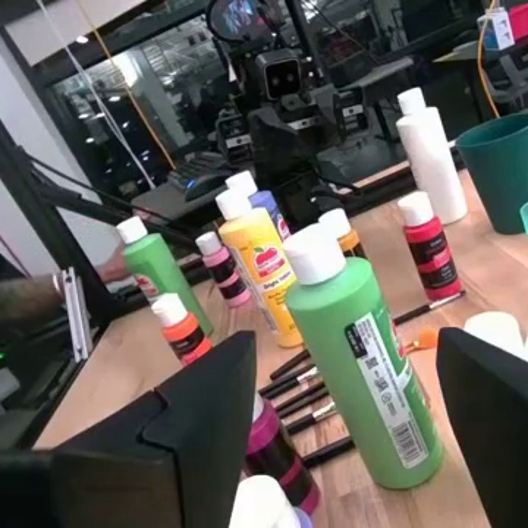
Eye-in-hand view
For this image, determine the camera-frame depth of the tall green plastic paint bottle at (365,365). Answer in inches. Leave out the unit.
9.6

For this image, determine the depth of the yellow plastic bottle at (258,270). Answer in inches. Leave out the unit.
17.3

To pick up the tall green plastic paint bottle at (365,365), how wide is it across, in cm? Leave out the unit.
4.2

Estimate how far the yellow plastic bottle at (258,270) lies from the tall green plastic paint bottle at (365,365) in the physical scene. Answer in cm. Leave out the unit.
21.6

